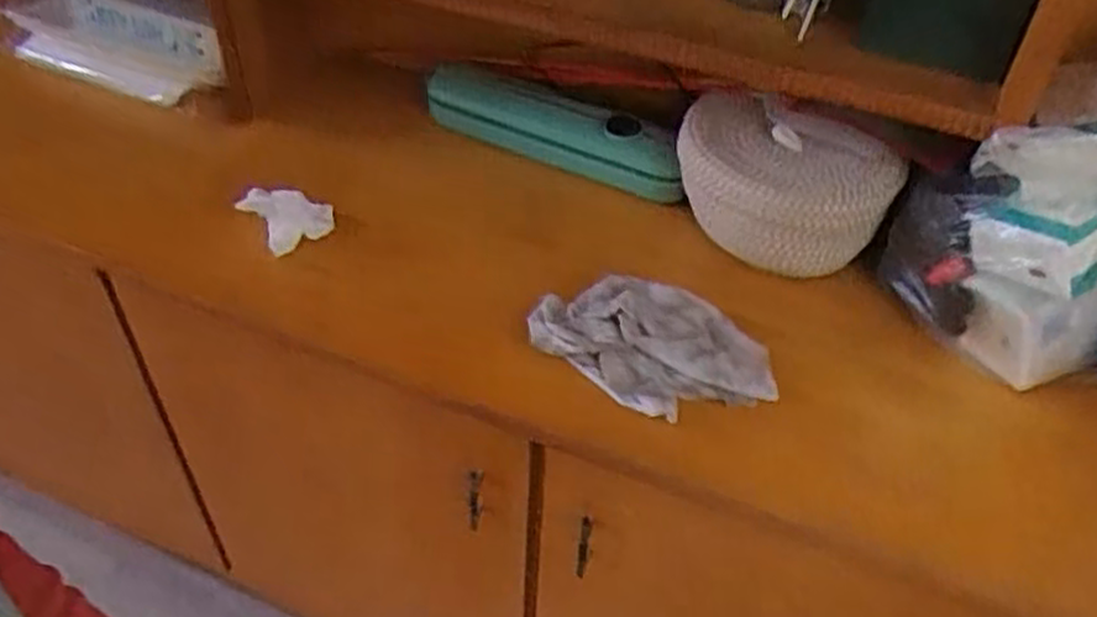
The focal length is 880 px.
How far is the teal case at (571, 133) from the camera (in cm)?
95.7
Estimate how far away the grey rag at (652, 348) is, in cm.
76.0
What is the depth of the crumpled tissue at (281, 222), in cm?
87.1
